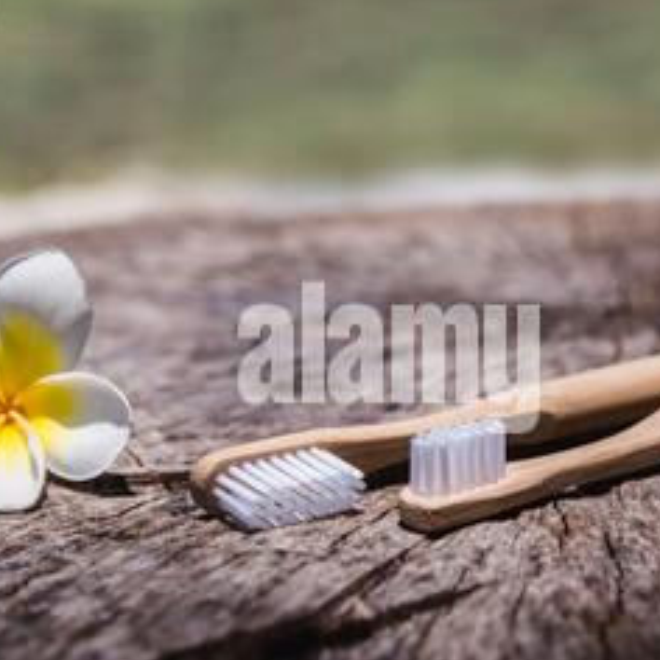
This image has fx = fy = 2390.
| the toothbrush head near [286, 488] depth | 19 in. |
